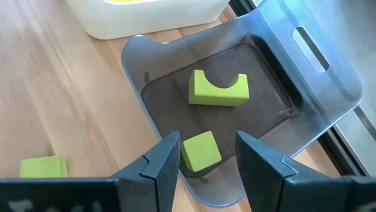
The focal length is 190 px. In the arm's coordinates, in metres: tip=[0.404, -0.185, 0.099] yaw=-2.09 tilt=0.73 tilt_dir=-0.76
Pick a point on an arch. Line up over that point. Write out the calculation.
Arch: pixel (217, 90)
Going straight down, the gripper lands at: (186, 153)
Gap right in the image ≈ 0.032 m
Gap up in the image ≈ 0.065 m
Image right, in the arm's axes = (cos(yaw), sin(yaw)) = (cos(-2.09), sin(-2.09)) = (-0.496, -0.868)
Image up, in the arm's axes = (-sin(yaw), cos(yaw)) = (0.868, -0.496)
Move = gap right × image right + gap up × image up = 0.032 × (-0.496, -0.868) + 0.065 × (0.868, -0.496) = (0.041, -0.060) m
Goal = tip + move = (0.404, -0.185) + (0.041, -0.060) = (0.445, -0.245) m
Distance to move = √(0.041² + (-0.060)²) = 0.073 m
Already lined up (within 0.02 m)? 0.073 ≥ 0.02, so no
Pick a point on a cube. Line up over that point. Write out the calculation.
Cube: pixel (201, 151)
Going straight down, the gripper lands at: (186, 153)
Gap right in the image ≈ 0.015 m
Gap up in the image ≈ 0.003 m
Image right, in the arm's axes = (cos(yaw), sin(yaw)) = (cos(-2.09), sin(-2.09)) = (-0.496, -0.868)
Image up, in the arm's axes = (-sin(yaw), cos(yaw)) = (0.868, -0.496)
Move = gap right × image right + gap up × image up = 0.015 × (-0.496, -0.868) + 0.003 × (0.868, -0.496) = (-0.005, -0.015) m
Goal = tip + move = (0.404, -0.185) + (-0.005, -0.015) = (0.399, -0.200) m
Distance to move = √((-0.005)² + (-0.015)²) = 0.016 m
Already lined up (within 0.02 m)? 0.016 < 0.02, so yes
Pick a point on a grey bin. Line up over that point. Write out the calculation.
Grey bin: pixel (276, 64)
Going straight down, the gripper lands at: (186, 153)
Gap right in the image ≈ 0.125 m
Gap up in the image ≈ 0.121 m
Image right, in the arm's axes = (cos(yaw), sin(yaw)) = (cos(-2.09), sin(-2.09)) = (-0.496, -0.868)
Image up, in the arm's axes = (-sin(yaw), cos(yaw)) = (0.868, -0.496)
Move = gap right × image right + gap up × image up = 0.125 × (-0.496, -0.868) + 0.121 × (0.868, -0.496) = (0.043, -0.169) m
Goal = tip + move = (0.404, -0.185) + (0.043, -0.169) = (0.447, -0.354) m
Distance to move = √(0.043² + (-0.169)²) = 0.174 m
Already lined up (within 0.02 m)? 0.174 ≥ 0.02, so no
